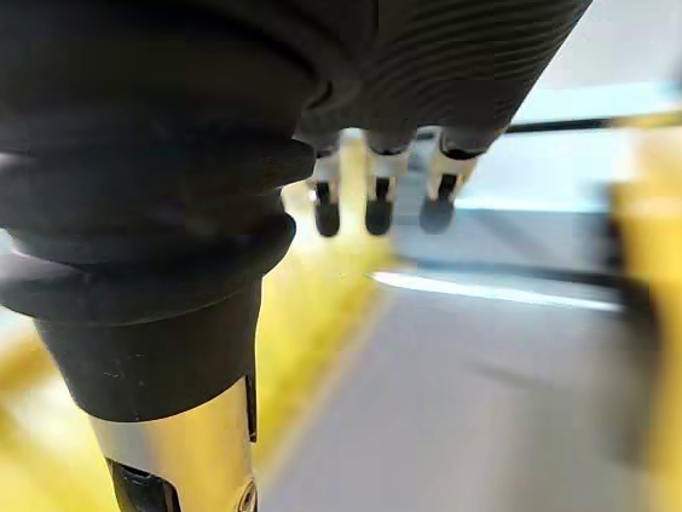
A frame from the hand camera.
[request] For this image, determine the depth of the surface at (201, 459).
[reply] ~6.6 centimetres.
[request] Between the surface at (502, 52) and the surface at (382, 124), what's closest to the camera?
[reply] The surface at (502, 52).
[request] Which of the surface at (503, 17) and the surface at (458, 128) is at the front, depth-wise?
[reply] The surface at (503, 17).
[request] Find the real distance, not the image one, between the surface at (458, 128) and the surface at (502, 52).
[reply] ~2.9 centimetres.
